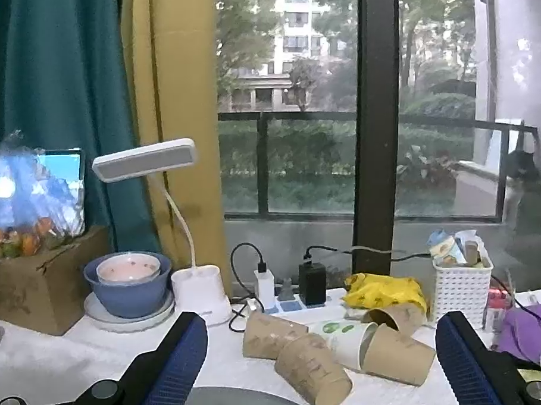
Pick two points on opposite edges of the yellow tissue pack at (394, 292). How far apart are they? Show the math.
Real span ≈ 13.3 cm
Edge pixels: (347, 289), (423, 295)
Span in pixels = √((423 - 347)² + (295 - 289)²) = 76 px
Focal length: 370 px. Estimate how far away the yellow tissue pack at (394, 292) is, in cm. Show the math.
Depth = focal length × real span / span in pixels = 370 × 13.3 / 76 = 64.8 cm
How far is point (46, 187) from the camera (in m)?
0.561
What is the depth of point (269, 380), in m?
0.473
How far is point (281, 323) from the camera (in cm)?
51.6
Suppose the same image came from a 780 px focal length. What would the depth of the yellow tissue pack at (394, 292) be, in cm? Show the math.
Depth = focal length × real span / span in pixels = 780 × 13.3 / 76 = 136.5 cm
